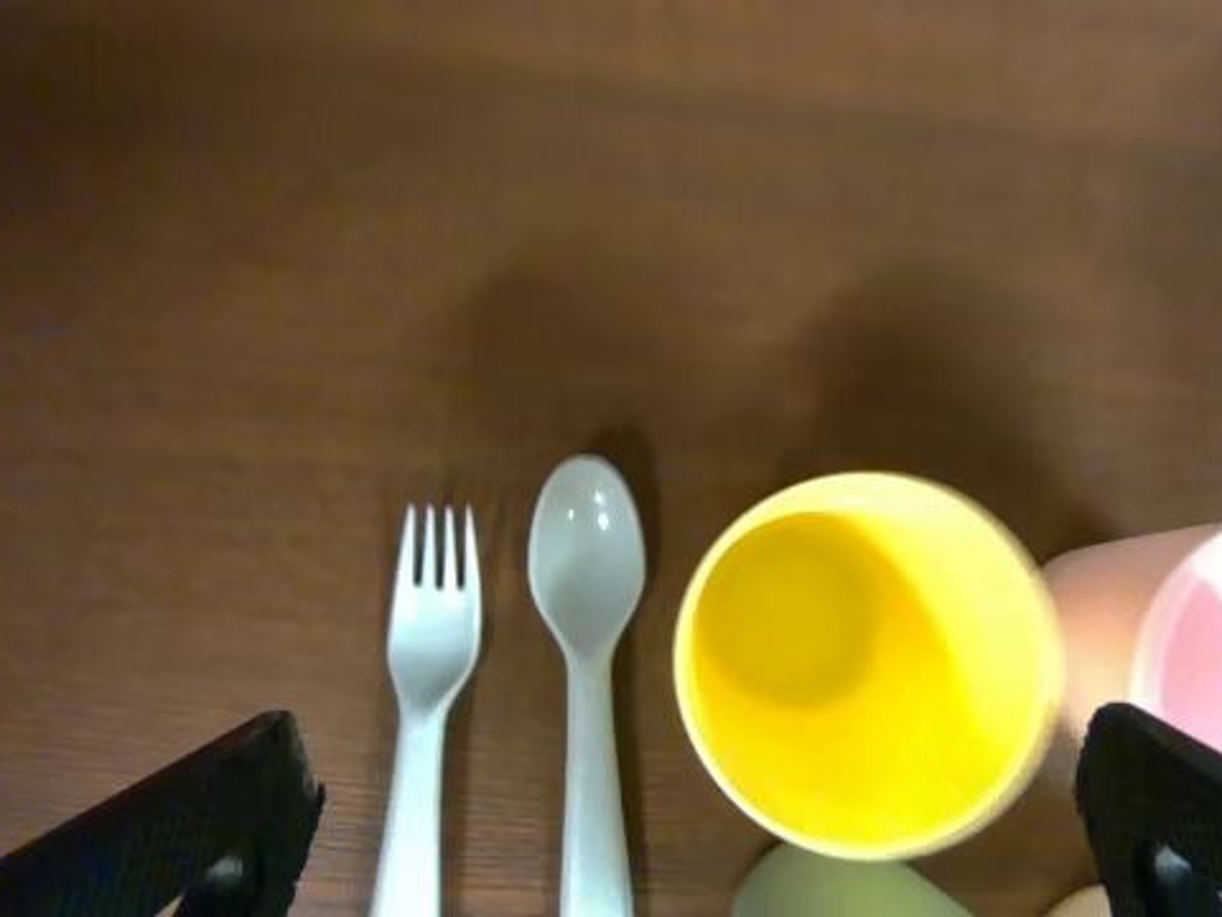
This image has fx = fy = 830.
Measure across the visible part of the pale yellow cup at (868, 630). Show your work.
Physical size ≈ 7.6 cm
Endpoints: (868, 475), (868, 859)
Size in the image = 859 - 475 = 384 px
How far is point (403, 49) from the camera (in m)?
0.253
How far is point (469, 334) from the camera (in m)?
0.248
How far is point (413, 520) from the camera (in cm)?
24.1
